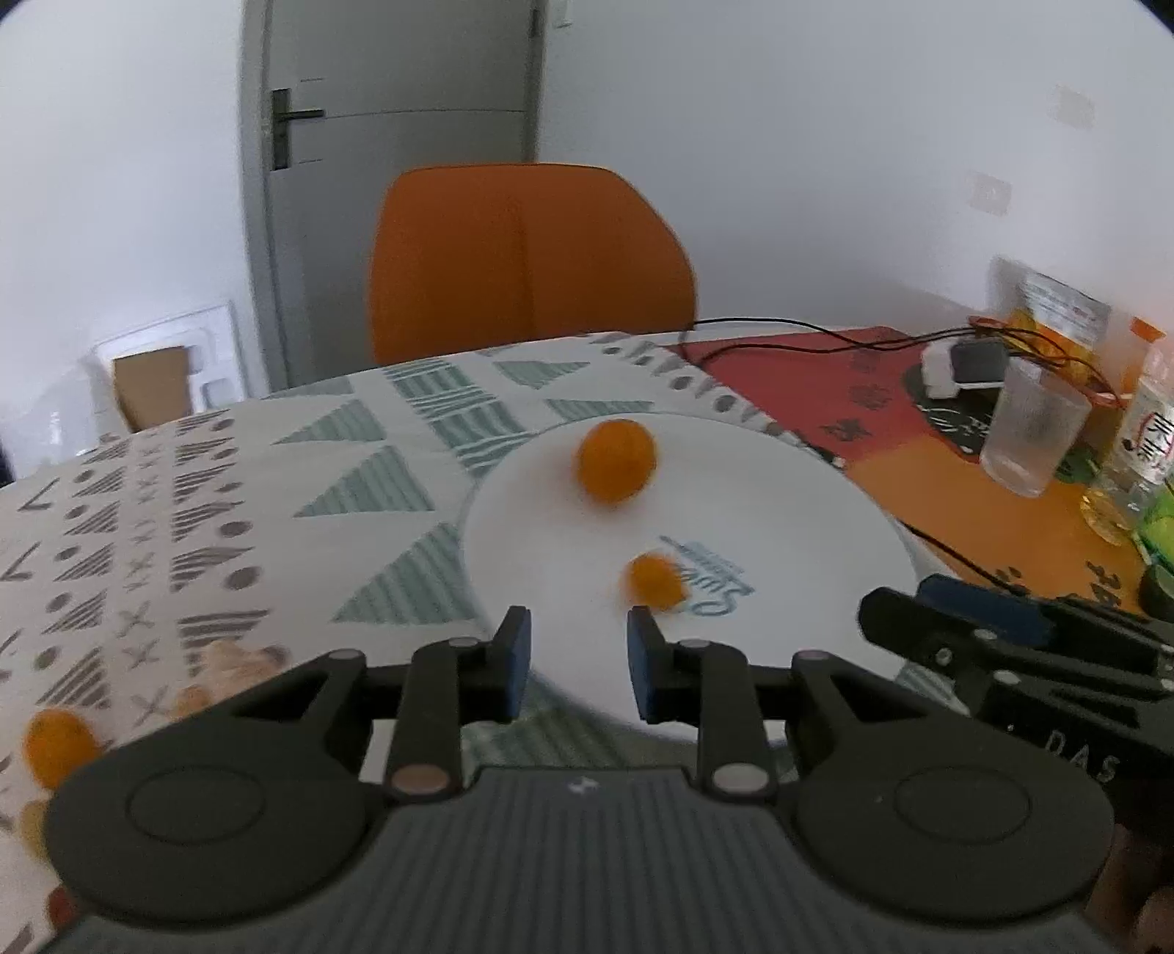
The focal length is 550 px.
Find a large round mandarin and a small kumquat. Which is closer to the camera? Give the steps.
Large round mandarin: at (615, 461), depth ≈ 26.8 cm
Small kumquat: at (655, 582), depth ≈ 22.8 cm
Depths: 22.8 < 26.8
Closer to the camera: small kumquat
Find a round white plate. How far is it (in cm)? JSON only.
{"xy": [866, 529], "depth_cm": 24.8}
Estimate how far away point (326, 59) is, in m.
0.989
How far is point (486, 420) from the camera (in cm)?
36.0
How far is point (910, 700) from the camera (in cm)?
7.3
